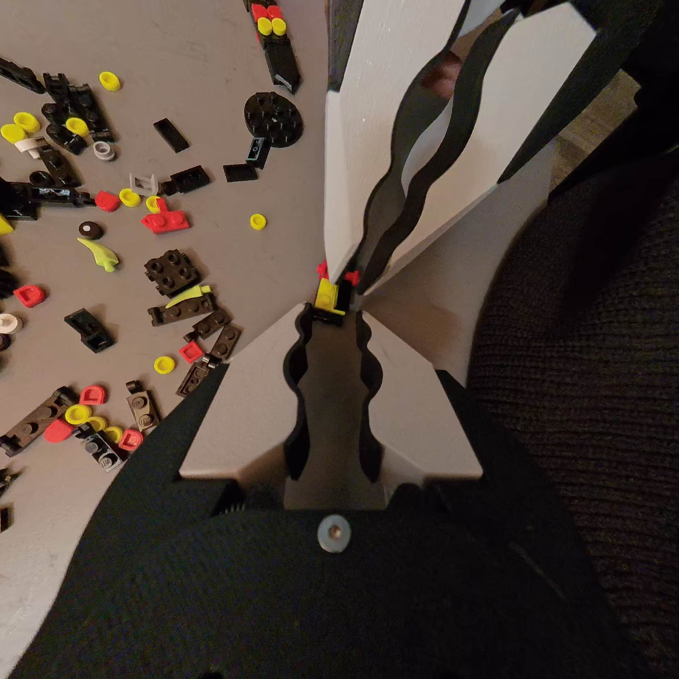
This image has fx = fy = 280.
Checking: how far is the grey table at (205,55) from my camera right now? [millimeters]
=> 158
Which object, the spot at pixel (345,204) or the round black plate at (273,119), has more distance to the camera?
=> round black plate at (273,119)
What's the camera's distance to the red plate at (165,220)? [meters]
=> 0.134
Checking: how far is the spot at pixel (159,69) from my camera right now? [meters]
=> 0.150
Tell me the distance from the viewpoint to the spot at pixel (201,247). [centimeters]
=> 14.3
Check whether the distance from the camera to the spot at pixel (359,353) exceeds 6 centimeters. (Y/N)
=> Y
